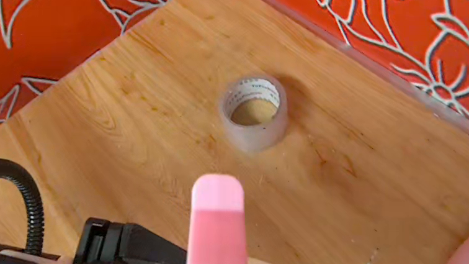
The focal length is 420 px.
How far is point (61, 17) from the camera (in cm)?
72.6
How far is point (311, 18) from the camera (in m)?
0.701
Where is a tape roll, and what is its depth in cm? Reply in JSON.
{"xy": [252, 95], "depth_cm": 60.8}
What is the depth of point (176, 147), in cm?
60.5
